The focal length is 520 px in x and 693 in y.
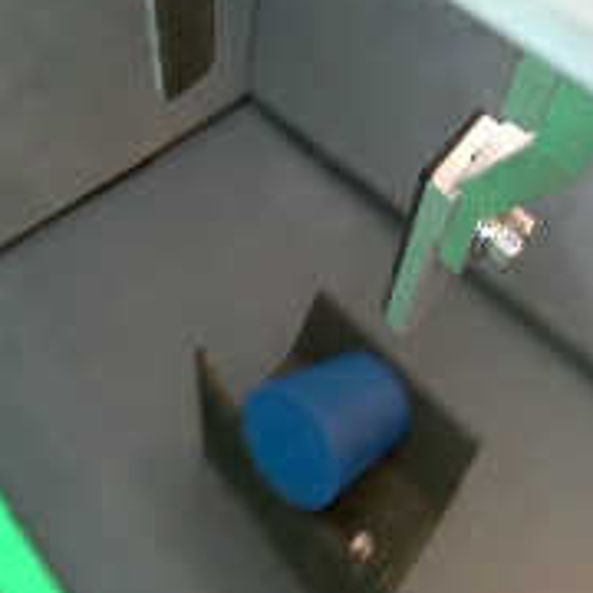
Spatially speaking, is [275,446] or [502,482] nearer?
[275,446]

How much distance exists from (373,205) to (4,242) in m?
0.305

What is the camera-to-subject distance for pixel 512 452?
0.338 m

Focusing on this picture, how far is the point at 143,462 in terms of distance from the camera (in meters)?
0.311

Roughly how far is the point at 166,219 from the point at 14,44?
0.160m

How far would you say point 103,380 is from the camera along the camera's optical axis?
0.339 m

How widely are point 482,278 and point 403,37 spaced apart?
0.171 meters

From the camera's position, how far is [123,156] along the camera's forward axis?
17.35 inches

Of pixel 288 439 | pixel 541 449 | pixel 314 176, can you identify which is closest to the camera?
pixel 288 439

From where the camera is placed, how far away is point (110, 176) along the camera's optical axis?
43.3 cm

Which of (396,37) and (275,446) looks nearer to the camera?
(275,446)

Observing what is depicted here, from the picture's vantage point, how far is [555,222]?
0.387 m

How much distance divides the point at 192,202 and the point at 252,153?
0.075m

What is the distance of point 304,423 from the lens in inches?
9.14

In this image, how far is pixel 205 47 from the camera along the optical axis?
0.516 feet

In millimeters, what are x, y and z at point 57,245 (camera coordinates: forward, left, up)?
(399, 193, 31)

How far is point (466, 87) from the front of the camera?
424mm

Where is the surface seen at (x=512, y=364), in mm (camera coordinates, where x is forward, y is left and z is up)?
(376, -150, -35)

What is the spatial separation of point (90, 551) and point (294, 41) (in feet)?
1.257

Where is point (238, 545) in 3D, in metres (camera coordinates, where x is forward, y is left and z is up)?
(0.291, 0.033, -0.105)

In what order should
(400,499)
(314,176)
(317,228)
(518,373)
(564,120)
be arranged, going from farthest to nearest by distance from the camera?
(314,176)
(317,228)
(518,373)
(400,499)
(564,120)

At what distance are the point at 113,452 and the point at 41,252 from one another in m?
0.158

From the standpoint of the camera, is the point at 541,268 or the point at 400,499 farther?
the point at 541,268
